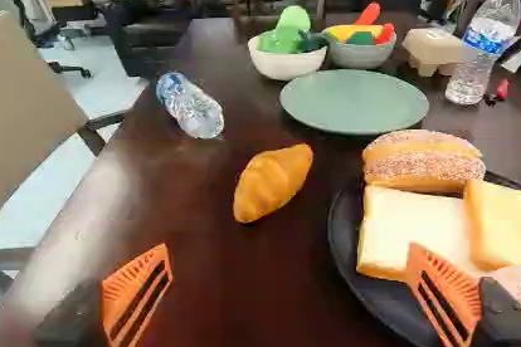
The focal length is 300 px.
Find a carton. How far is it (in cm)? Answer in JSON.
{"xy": [434, 50], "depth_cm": 60.4}
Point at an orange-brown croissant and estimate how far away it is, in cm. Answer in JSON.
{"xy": [272, 182], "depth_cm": 32.1}
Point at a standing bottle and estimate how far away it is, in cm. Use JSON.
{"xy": [482, 42], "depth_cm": 47.0}
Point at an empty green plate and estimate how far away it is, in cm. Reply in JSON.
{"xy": [352, 101], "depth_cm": 53.3}
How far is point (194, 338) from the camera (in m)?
0.232
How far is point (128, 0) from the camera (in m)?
2.307
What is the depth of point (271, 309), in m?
0.249
